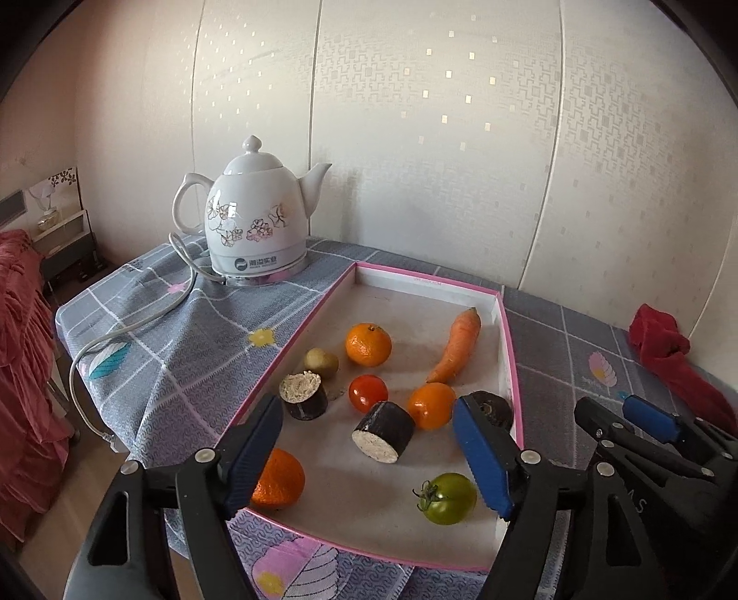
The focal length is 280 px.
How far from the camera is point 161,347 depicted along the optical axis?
0.248 m

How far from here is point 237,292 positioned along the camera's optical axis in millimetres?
342

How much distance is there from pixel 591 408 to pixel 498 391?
0.110 metres

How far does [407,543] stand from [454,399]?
107 millimetres

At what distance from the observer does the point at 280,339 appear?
0.899 ft

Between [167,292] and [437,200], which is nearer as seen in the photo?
[167,292]

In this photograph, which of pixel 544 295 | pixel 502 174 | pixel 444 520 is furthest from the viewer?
pixel 544 295

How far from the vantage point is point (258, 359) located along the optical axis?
248 millimetres

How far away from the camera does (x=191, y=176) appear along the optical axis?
0.973ft

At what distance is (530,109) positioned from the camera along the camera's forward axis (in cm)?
25.5

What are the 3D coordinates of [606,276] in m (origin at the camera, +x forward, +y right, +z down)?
(0.319, 0.372, -0.070)

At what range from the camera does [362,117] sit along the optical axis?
36.4 centimetres

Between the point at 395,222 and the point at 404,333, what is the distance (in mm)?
230

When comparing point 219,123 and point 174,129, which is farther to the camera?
point 174,129

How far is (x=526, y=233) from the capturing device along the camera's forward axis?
35.7 centimetres

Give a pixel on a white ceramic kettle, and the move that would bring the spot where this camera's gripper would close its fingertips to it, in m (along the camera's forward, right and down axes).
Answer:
(256, 217), offset (0.179, -0.133, -0.161)

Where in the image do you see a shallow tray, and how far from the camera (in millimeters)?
(510, 365), 223 millimeters

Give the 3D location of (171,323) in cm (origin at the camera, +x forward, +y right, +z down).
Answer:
(28.2, -23.5, 0.2)

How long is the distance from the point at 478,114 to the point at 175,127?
76.2cm
